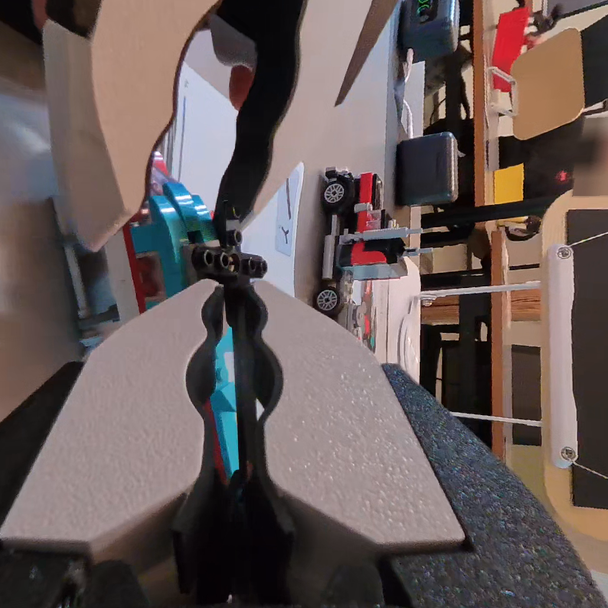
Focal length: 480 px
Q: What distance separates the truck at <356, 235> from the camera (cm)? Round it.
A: It's about 34cm away.
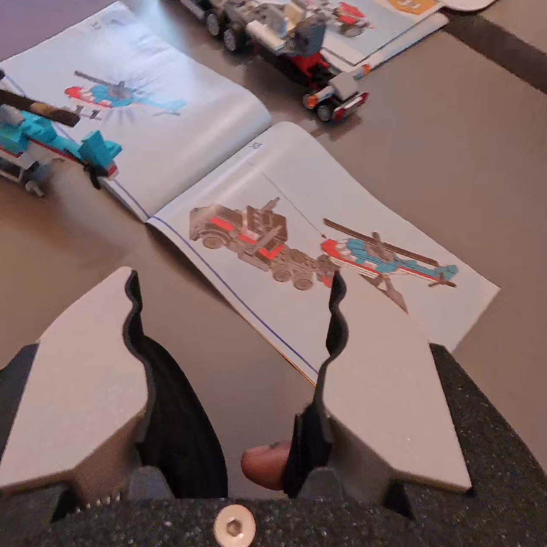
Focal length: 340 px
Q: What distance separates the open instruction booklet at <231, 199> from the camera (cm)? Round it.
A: It's about 23cm away.
